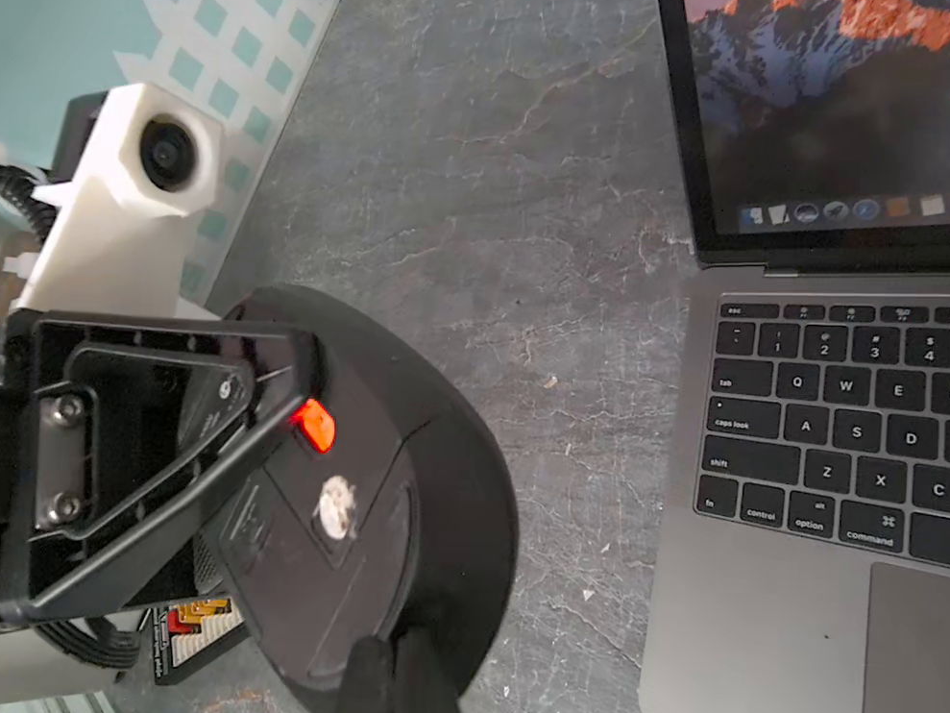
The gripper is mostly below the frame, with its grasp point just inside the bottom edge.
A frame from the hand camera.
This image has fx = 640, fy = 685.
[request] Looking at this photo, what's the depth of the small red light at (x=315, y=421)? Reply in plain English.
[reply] Seen from the camera, the small red light at (x=315, y=421) lies at a depth of 12 centimetres.
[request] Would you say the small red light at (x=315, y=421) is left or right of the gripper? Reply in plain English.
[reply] Relative to the gripper, the small red light at (x=315, y=421) is on the left.
